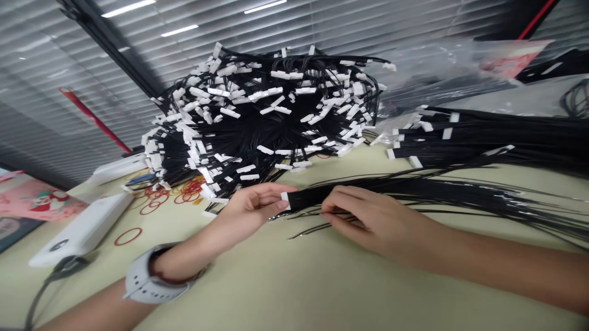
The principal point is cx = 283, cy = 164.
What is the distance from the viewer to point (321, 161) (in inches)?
12.07

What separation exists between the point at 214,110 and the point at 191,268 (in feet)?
0.995

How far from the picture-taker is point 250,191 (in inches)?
7.05

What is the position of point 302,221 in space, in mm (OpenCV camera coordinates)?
(27, 105, 201)

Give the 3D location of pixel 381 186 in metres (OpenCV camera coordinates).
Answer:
(0.143, 0.042, 0.210)

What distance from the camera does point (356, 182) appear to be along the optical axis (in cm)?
22.5

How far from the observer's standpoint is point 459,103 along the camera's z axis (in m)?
0.301

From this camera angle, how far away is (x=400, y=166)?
0.809 feet

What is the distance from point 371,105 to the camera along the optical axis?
13.97 inches

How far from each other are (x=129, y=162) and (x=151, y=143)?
22.6cm

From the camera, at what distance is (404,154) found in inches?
10.33

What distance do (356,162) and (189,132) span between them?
0.301m

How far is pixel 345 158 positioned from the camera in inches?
11.74

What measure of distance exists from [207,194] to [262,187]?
0.104 m

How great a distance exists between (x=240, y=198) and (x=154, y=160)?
308mm

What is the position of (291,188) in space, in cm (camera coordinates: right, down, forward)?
(1.2, 4.2, 19.0)

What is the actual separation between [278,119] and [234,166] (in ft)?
0.493

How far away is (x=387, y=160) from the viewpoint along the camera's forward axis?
267 mm
